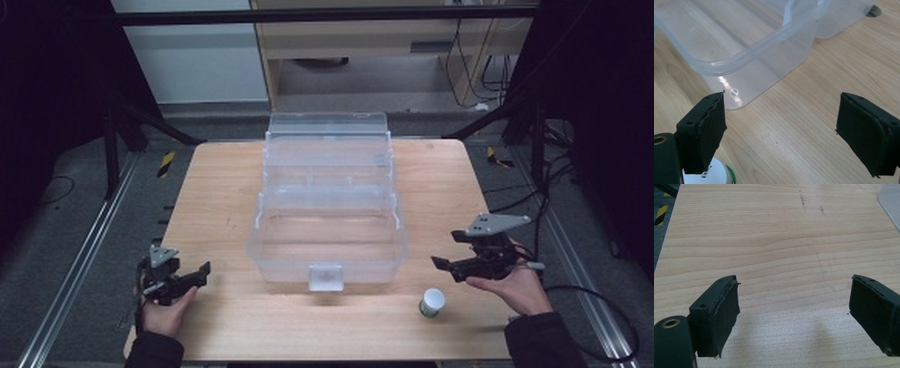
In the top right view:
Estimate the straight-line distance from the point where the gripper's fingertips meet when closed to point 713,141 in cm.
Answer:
5.0

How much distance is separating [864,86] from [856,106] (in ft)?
0.657

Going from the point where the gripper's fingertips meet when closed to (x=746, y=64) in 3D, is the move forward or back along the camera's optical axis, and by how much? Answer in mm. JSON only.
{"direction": "forward", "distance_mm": 41}

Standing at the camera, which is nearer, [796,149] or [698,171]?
[698,171]

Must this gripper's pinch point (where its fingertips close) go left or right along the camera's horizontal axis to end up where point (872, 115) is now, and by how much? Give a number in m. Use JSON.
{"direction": "right", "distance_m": 0.040}

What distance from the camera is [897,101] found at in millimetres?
252

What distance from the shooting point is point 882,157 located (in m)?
0.070

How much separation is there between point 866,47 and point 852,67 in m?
0.059

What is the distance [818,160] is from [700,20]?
1.061 feet

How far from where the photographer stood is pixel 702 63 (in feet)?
0.464

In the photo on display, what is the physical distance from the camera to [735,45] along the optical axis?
0.288m

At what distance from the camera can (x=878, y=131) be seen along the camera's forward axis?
0.233 feet

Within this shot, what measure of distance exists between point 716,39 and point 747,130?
17.9 cm

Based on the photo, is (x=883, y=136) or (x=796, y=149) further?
(x=796, y=149)

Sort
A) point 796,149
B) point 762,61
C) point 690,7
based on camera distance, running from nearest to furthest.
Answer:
point 796,149 → point 762,61 → point 690,7

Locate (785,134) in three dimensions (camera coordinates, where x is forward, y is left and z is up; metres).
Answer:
(0.215, -0.010, -0.055)

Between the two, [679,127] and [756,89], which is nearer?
[679,127]

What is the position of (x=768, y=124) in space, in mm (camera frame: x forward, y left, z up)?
(220, 12, -43)

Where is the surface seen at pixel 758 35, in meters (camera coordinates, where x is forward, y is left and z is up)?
(0.305, 0.035, 0.104)

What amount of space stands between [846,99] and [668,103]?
23.2cm

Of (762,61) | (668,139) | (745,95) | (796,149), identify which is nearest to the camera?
(668,139)

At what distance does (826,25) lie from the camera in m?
0.316

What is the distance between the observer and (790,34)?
0.178m

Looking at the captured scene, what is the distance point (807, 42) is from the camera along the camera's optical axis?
30.2 centimetres

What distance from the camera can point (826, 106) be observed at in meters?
0.239

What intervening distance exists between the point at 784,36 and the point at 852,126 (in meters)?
0.119

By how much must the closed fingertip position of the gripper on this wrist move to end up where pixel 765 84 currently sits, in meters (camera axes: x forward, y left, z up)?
(0.139, 0.019, 0.017)
